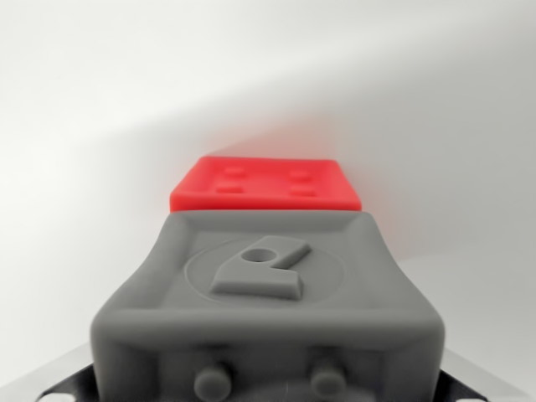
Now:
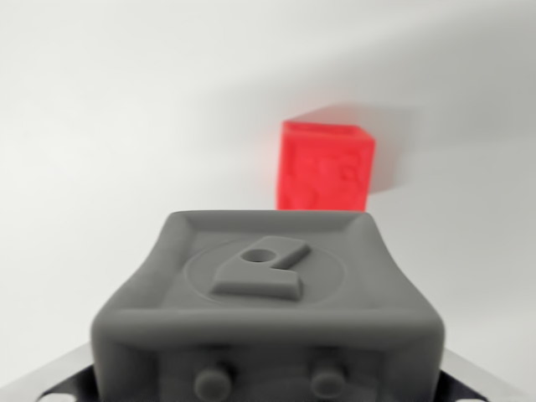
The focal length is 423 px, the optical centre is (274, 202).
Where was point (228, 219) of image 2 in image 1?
moved
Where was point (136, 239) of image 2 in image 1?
out of view
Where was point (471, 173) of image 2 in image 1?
out of view
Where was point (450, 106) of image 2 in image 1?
[499, 119]
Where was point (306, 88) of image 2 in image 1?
[236, 97]
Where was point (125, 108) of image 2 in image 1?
out of view
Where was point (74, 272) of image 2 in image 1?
out of view
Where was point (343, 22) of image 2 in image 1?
out of view
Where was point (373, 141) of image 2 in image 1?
[357, 205]
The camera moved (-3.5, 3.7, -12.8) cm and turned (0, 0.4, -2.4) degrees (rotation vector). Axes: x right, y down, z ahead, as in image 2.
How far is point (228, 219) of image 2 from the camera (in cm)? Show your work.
In image 1: it moved, so can't triangulate
Depth by eye ≈ 10.4 cm
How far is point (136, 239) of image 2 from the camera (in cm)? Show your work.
In image 1: out of view, so can't triangulate
Depth by eye ≈ 31.8 cm
